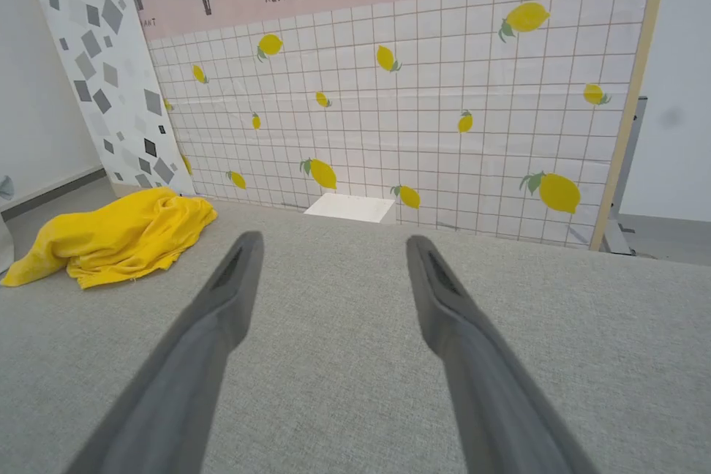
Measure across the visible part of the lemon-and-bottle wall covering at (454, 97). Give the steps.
Real size: about 120.4 cm
Opposite edges: (164, 97), (626, 97)
Apparent size = 626 - 164 = 462 px
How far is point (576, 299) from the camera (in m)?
0.29
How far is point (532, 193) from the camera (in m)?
0.79
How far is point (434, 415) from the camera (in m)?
0.22
